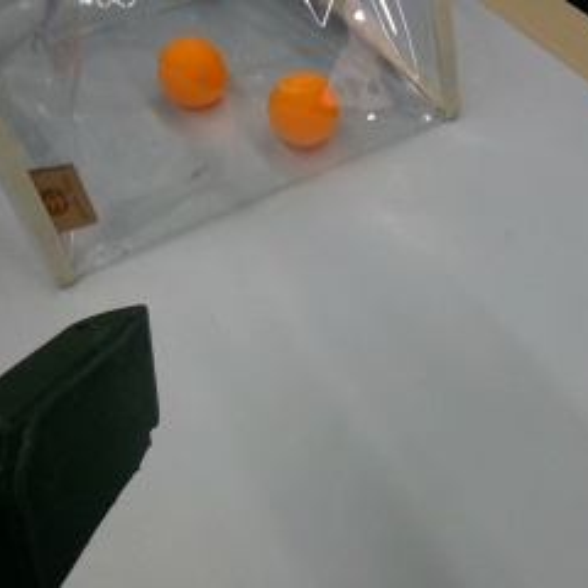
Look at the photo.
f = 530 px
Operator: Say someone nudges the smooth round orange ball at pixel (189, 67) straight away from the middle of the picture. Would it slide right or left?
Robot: Left.
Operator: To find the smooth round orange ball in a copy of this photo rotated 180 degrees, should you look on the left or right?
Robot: Right.
